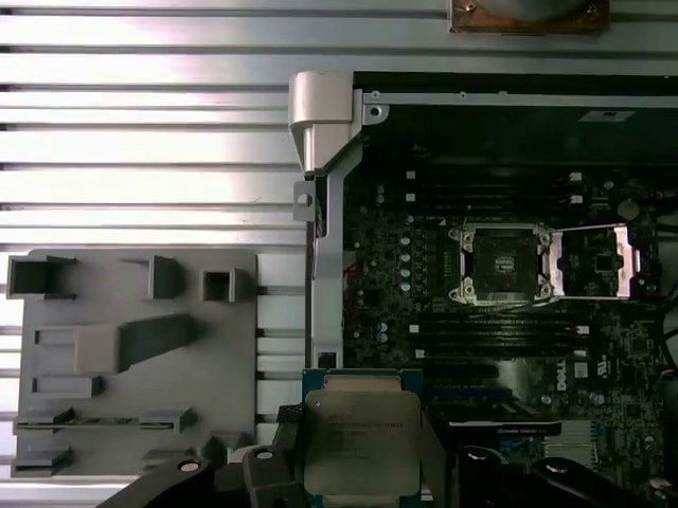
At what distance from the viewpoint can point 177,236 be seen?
1.321 ft

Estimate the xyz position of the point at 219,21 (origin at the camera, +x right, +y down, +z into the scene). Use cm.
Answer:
(-11.8, -23.9, 42.0)

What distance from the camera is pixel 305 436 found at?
15.2 cm

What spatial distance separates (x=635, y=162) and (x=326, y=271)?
0.322m

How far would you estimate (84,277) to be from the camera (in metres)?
0.394

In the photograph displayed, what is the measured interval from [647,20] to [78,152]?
1.913ft

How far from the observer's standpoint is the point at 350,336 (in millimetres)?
372

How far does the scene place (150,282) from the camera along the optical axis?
0.355 metres

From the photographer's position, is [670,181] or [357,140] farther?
[670,181]

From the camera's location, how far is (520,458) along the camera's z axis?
0.369 meters

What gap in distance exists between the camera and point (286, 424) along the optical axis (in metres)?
0.137

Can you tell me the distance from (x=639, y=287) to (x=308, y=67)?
0.375 metres

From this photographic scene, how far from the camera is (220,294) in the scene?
0.377 meters

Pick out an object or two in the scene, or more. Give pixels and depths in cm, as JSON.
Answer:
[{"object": "grey plastic fixture", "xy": [127, 349], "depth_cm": 26.4}, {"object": "cpu", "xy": [360, 439], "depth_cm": 15.2}]

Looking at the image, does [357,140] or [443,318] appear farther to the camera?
[443,318]

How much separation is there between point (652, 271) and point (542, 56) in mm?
233

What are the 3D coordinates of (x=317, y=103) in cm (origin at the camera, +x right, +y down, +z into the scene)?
(-1.1, -8.8, 23.7)

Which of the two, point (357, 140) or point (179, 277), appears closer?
point (357, 140)
